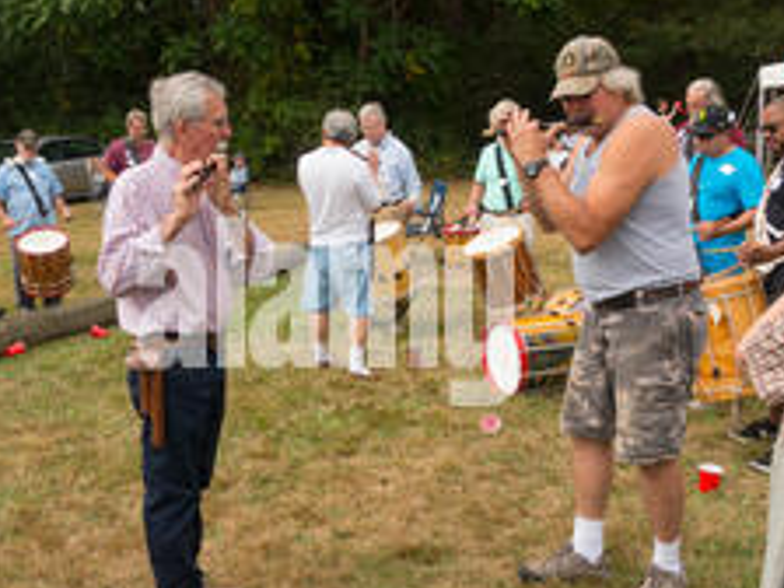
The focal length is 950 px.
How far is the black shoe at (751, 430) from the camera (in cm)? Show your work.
Edges: (732, 435), (776, 428)
Real size parallel to the image plane ≈ 26.3 cm
Size in pixels = sqrt((776 - 732)^2 + (435 - 428)^2) = 45 px
Depth = focal length * real size / size in pixels = 950 * 26.3 / 45 = 555.2 cm
